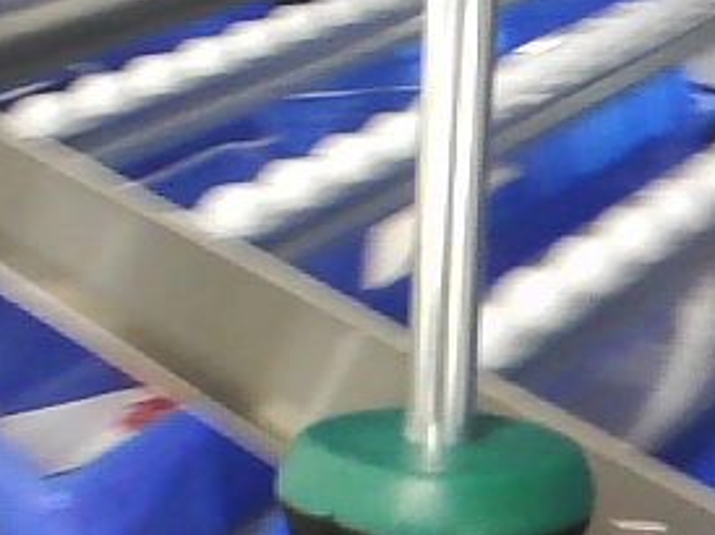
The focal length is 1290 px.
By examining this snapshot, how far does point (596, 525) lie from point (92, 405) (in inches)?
39.21

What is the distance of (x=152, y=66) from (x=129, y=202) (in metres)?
0.206

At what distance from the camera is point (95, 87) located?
707mm

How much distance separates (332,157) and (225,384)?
154mm

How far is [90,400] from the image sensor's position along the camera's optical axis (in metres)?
1.351

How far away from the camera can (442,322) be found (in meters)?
0.109

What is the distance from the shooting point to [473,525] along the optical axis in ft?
0.333

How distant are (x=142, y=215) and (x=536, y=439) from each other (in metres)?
0.441

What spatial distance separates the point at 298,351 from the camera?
49.1 cm

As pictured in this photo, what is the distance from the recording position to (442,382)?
0.110m

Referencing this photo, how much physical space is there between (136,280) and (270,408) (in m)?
0.089

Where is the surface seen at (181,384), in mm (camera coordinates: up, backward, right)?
(-50, -550, -74)

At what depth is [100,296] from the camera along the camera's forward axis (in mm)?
578

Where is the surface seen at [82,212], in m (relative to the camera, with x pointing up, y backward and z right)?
(0.023, -0.572, -0.119)

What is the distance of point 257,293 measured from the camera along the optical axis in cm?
50.1

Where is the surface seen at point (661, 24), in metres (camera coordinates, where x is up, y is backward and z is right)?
(0.145, -0.771, 0.181)

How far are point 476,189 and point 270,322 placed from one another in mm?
385

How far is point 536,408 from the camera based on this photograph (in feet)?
1.319
